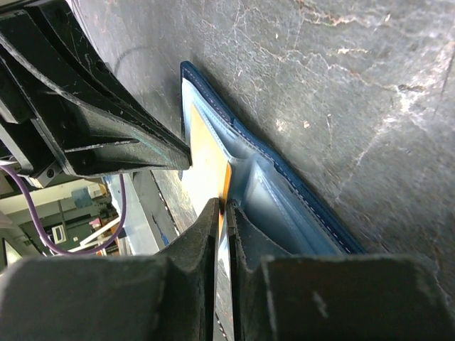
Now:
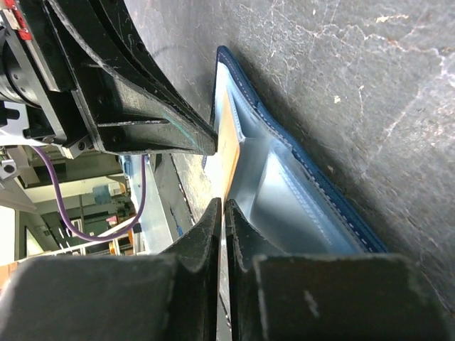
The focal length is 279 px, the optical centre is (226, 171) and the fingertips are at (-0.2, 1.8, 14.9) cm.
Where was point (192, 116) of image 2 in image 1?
[162, 133]
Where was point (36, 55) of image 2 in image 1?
out of view
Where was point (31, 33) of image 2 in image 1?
out of view
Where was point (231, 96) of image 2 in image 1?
[202, 112]
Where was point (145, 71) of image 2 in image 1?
[108, 91]
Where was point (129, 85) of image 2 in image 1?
[93, 110]
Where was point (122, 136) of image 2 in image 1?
[92, 157]
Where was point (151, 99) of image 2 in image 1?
[117, 121]
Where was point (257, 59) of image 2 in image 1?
[224, 77]
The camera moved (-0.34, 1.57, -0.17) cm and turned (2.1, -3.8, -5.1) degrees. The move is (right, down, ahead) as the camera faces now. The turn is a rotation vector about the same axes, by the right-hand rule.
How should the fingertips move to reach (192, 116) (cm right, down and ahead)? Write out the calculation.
Match in image 1: (162, 133)
Lens distortion: small
With the camera's turn undone = (162, 133) rotated by (-2.1, 3.8, 5.1) degrees = (185, 139)
Shift in y = 139 - 116 = 23 px
Pixels from centre = 139 - 171 = -32 px
Depth = (focal length * move down - pixels from centre * move ahead) / shift = (279 * 1.57 - (-32) * (-0.17)) / 23 = (438.03 - 5.44) / 23 = 432.59 / 23 = 18.8 cm
Right of the camera = (x - centre x) * depth / focal length = (192 - 226) * 18.8 / 279 = -2.3 cm
Down from the camera = (y - centre y) * depth / focal length = (116 - 171) * 18.8 / 279 = -3.7 cm
Offset = (right, down, depth) - fingertips = (-2.3, -3.7, 18.8) - (-0.2, 1.8, 14.9) = (-2.1, -5.5, 3.9) cm
Would the fingertips close on that exact spot? no
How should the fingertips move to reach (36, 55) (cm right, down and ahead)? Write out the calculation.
Match in image 1: out of view, so can't triangulate
Estimated depth ≈ 15.1 cm
Right of the camera = (x - centre x) * depth / focal length = (36 - 226) * 15.1 / 279 = -10.3 cm
Down from the camera = (y - centre y) * depth / focal length = (55 - 171) * 15.1 / 279 = -6.3 cm
Offset = (right, down, depth) - fingertips = (-10.3, -6.3, 15.1) - (-0.2, 1.8, 14.9) = (-10.1, -8.1, 0.2) cm
Would the fingertips close on that exact spot? no
